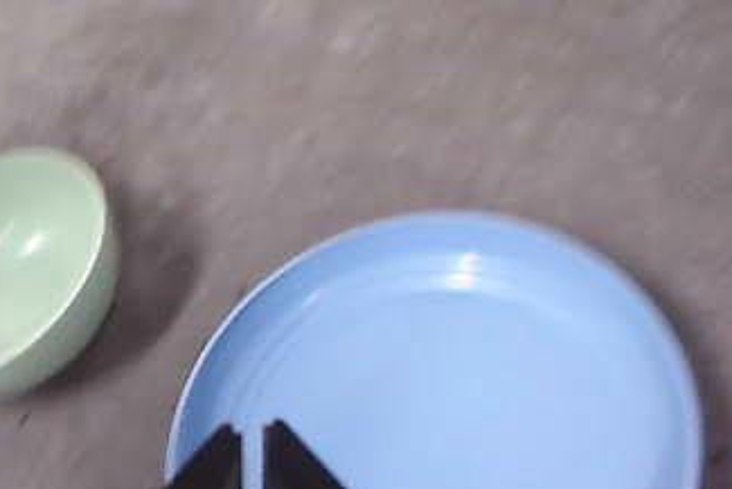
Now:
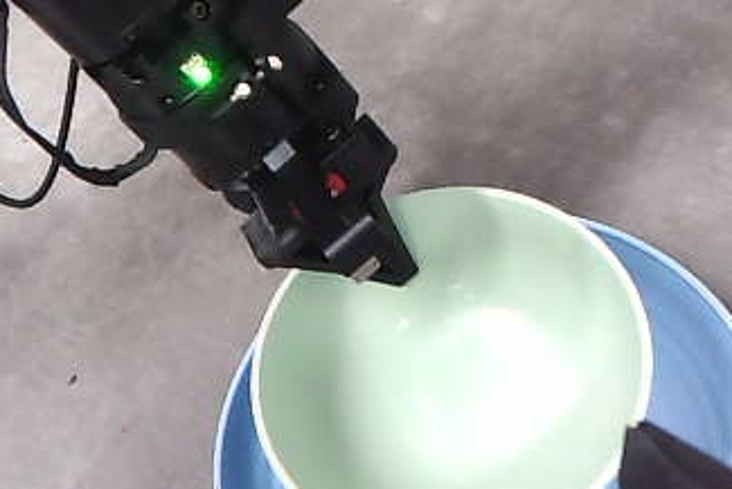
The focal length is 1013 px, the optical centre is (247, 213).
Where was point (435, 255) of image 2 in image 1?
moved
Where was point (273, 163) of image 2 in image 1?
moved
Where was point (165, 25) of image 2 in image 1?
moved
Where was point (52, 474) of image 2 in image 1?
out of view
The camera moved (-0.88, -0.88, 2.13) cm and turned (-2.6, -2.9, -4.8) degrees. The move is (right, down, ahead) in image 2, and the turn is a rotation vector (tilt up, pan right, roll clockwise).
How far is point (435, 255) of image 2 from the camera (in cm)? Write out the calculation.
Same point in image 1: it moved, so can't triangulate
Estimated depth ≈ 38.8 cm
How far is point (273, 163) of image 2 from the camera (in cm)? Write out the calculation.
Same point in image 1: it moved, so can't triangulate
Estimated depth ≈ 32.7 cm
